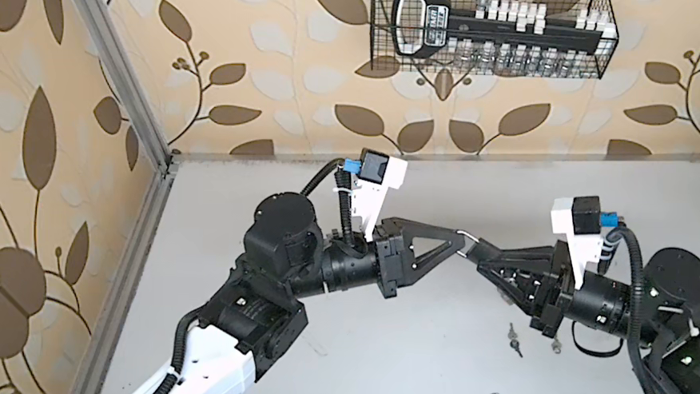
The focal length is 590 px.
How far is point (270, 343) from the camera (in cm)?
55.0
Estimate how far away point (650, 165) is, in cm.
124.6
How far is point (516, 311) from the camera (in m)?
0.65
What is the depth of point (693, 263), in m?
0.56
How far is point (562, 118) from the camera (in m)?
1.20
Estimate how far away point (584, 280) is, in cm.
62.0
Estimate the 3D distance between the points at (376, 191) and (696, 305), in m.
0.32
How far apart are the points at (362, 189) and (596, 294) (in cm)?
26.7
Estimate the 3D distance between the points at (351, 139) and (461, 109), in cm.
23.8
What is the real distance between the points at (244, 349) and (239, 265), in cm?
8.9
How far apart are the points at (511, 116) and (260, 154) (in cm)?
52.9
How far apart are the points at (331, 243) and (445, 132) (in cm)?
68.3
